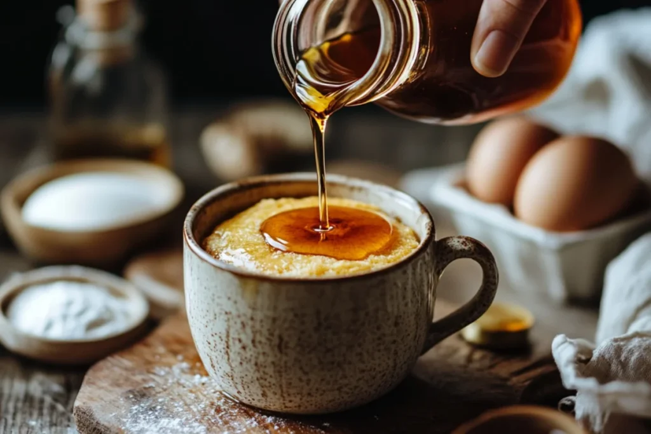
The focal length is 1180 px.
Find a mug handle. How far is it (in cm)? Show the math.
Pixel: (477, 301)
Endpoints: (424, 353), (473, 239)
Size in pixels = sqrt((473 - 424)^2 + (353 - 239)^2) = 124 px
Real size: about 4.8 cm
Depth = focal length * real size / size in pixels = 1180 * 4.8 / 124 = 45.7 cm
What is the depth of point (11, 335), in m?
0.507
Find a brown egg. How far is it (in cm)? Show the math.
Pixel: (574, 184)
Endpoints: (514, 204), (631, 167)
Size in pixels = sqrt((631 - 514)^2 + (204 - 167)^2) = 123 px
Real size: about 5.7 cm
Depth = focal length * real size / size in pixels = 1180 * 5.7 / 123 = 54.7 cm
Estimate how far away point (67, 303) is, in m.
0.524
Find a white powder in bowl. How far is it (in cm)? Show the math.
Pixel: (92, 201)
Endpoints: (23, 208), (164, 194)
Size in pixels = sqrt((164 - 23)^2 + (208 - 194)^2) = 142 px
Real size: about 7.5 cm
Depth = focal length * real size / size in pixels = 1180 * 7.5 / 142 = 62.3 cm
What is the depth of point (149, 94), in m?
0.715
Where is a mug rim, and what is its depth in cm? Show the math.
Pixel: (294, 180)
Endpoints: (185, 222), (435, 226)
Size in pixels = sqrt((435 - 185)^2 + (226 - 222)^2) = 250 px
Real size: about 9.7 cm
Depth = focal length * real size / size in pixels = 1180 * 9.7 / 250 = 45.8 cm
